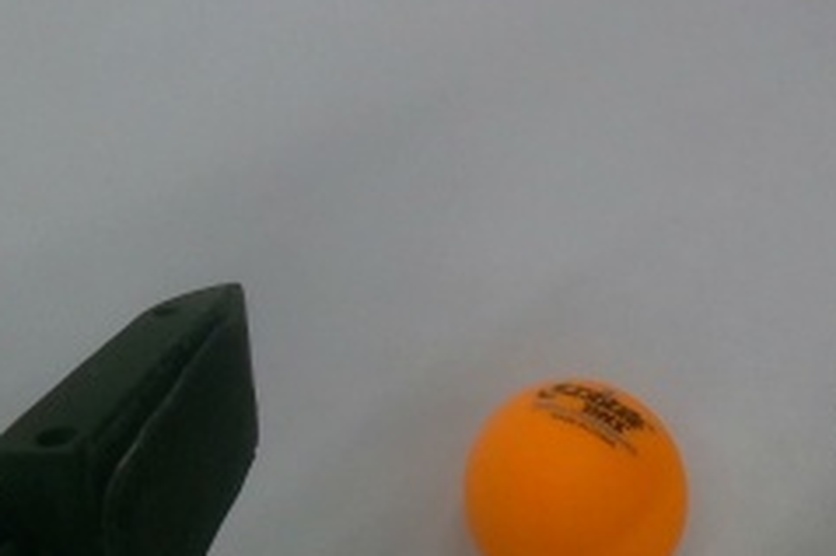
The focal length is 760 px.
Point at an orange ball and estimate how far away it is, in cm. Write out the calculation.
Location: (575, 477)
Opposite edges: (466, 496), (687, 496)
Size in pixels = 687 − 466 = 221 px
Real size ≈ 3.8 cm
Distance = focal length × real size ÷ size in pixels = 760 × 3.8 ÷ 221 = 13.1 cm
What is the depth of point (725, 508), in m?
0.161
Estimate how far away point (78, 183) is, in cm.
19.0
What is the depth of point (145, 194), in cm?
19.1
